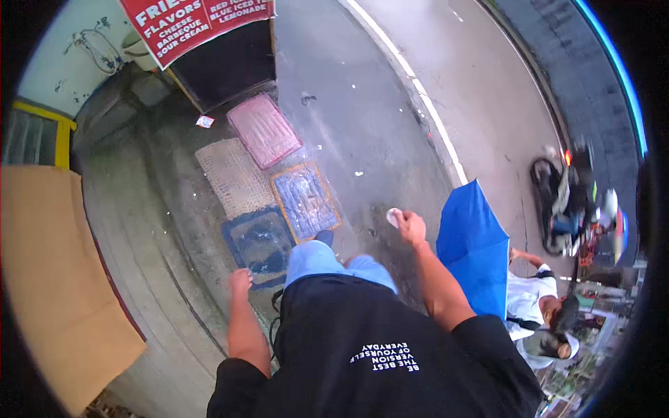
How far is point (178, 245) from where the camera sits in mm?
1105

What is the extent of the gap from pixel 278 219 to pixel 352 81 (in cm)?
120.2

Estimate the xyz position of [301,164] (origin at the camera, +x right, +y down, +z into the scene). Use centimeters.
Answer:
(-15.4, -26.7, 134.3)

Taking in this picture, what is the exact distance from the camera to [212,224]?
119.9 centimetres

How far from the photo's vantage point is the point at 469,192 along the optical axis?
2.899 ft

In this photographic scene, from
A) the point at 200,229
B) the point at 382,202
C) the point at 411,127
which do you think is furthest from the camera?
the point at 411,127

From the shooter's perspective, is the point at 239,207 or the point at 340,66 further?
the point at 340,66

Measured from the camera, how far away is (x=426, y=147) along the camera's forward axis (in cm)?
164.0

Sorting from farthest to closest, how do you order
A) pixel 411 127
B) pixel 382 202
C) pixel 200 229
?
pixel 411 127 → pixel 382 202 → pixel 200 229

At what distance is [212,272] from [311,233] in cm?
68.5

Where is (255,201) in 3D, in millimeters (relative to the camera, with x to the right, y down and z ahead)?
(-431, -31, 1276)

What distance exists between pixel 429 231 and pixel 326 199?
0.88m

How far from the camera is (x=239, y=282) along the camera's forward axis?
1.904ft

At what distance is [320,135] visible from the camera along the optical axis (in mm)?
1368

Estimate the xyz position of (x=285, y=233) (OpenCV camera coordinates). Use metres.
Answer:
(-0.242, 0.166, 1.294)

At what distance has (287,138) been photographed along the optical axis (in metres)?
1.32

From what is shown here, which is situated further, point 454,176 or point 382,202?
point 454,176

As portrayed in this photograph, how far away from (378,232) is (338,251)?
30.8 cm

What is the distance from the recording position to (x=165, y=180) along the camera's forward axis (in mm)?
1121

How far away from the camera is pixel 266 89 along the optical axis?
1.28 m

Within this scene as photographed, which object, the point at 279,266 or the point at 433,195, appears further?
the point at 433,195

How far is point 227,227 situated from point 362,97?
4.463 ft

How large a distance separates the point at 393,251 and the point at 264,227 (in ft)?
2.93
